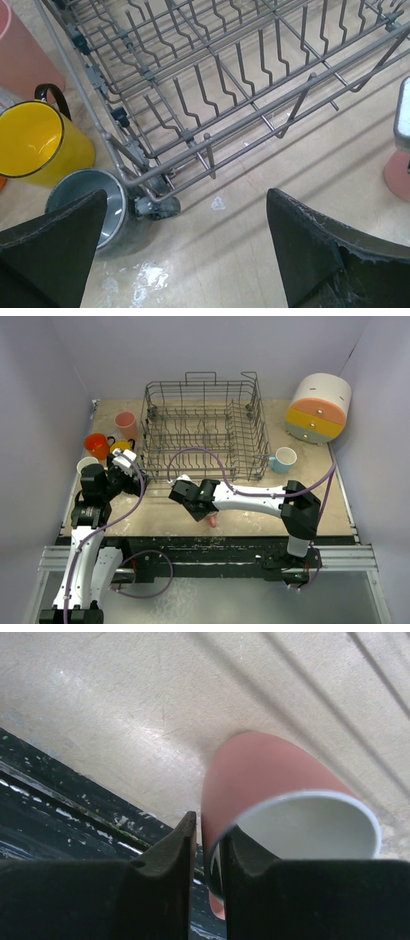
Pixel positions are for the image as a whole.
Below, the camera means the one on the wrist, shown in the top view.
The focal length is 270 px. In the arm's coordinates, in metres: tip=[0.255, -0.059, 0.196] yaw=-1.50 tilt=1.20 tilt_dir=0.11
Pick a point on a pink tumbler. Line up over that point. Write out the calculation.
Pink tumbler: at (4, 48)
Spot straight below the gripper: (207, 225)
Gap right in the image: about -0.206 m
Gap up in the image: about 0.171 m
Image right, in the arm's axes = (cos(yaw), sin(yaw)) = (cos(-1.50), sin(-1.50)) = (0.071, -0.997)
Image up, in the arm's axes = (-sin(yaw), cos(yaw)) = (0.997, 0.071)
Move = gap right * image right + gap up * image up = -0.206 * (0.071, -0.997) + 0.171 * (0.997, 0.071) = (0.156, 0.218) m
New position = tip + move = (0.255, -0.059) + (0.156, 0.218) = (0.411, 0.159) m
Length of the move = sqrt(0.156^2 + 0.218^2) = 0.268 m
Lined up before the move (within 0.02 m)? 0.268 >= 0.02, so no
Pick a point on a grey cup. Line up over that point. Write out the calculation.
Grey cup: at (134, 232)
Spot straight below the gripper: (207, 225)
Gap right in the image: about -0.071 m
Gap up in the image: about -0.011 m
Image right, in the arm's axes = (cos(yaw), sin(yaw)) = (cos(-1.50), sin(-1.50)) = (0.071, -0.997)
Image up, in the arm's axes = (-sin(yaw), cos(yaw)) = (0.997, 0.071)
Move = gap right * image right + gap up * image up = -0.071 * (0.071, -0.997) + (-0.011) * (0.997, 0.071) = (-0.016, 0.070) m
New position = tip + move = (0.255, -0.059) + (-0.016, 0.070) = (0.239, 0.011) m
Length of the move = sqrt((-0.016)^2 + 0.070^2) = 0.072 m
Lined up before the move (within 0.02 m)? 0.072 >= 0.02, so no
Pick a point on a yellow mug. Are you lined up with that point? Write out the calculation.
Yellow mug: at (27, 144)
Spot straight below the gripper: (207, 225)
Gap right in the image: about -0.224 m
Gap up in the image: about 0.096 m
Image right, in the arm's axes = (cos(yaw), sin(yaw)) = (cos(-1.50), sin(-1.50)) = (0.071, -0.997)
Image up, in the arm's axes = (-sin(yaw), cos(yaw)) = (0.997, 0.071)
Move = gap right * image right + gap up * image up = -0.224 * (0.071, -0.997) + 0.096 * (0.997, 0.071) = (0.080, 0.230) m
New position = tip + move = (0.255, -0.059) + (0.080, 0.230) = (0.335, 0.171) m
Length of the move = sqrt(0.080^2 + 0.230^2) = 0.244 m
Lined up (within 0.02 m)? 0.244 >= 0.02, so no
